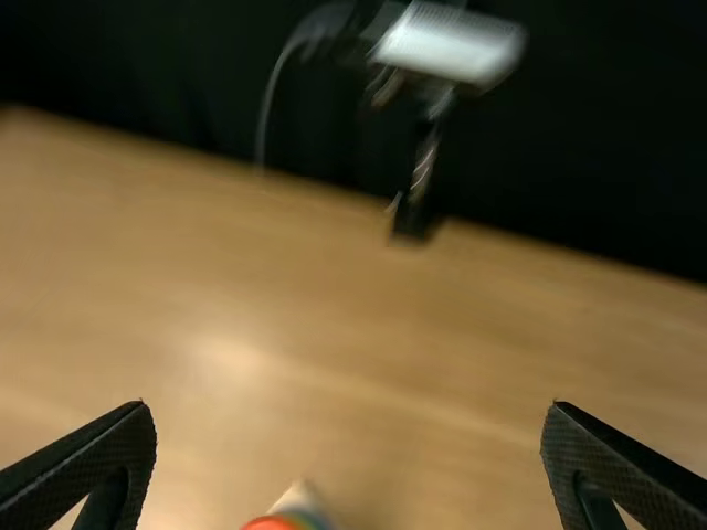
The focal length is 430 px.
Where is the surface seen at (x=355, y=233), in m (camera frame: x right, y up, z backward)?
(0.010, 0.040, -0.512)

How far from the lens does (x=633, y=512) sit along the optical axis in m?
0.065

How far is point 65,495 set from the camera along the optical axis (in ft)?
0.217

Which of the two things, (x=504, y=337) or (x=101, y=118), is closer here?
(x=504, y=337)

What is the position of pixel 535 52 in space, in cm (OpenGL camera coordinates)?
(18.7, 21.3, -42.2)

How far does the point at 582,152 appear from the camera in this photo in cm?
48.9

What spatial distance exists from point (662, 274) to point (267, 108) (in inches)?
22.73

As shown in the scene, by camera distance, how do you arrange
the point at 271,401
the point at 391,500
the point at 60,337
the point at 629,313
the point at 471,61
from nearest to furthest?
the point at 471,61
the point at 391,500
the point at 271,401
the point at 60,337
the point at 629,313

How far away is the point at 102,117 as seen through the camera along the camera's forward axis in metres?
0.624

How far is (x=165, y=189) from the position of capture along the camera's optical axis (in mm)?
540

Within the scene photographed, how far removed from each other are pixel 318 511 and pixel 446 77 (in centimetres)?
35.5

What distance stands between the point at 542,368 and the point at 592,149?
10.06 inches

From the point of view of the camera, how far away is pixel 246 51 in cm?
49.1

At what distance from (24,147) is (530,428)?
705 mm

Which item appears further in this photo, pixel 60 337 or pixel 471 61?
pixel 60 337

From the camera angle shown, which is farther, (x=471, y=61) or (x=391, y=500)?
(x=391, y=500)

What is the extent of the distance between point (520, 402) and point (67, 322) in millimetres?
465

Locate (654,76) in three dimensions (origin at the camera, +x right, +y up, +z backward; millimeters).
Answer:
(302, 187, -415)

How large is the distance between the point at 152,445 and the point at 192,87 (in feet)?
1.796

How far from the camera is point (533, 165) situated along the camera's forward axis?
1.683 feet

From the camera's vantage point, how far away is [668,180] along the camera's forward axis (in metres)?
0.491

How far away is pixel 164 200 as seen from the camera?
531 millimetres

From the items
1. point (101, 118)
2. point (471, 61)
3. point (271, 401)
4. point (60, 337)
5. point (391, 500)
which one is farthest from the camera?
point (101, 118)
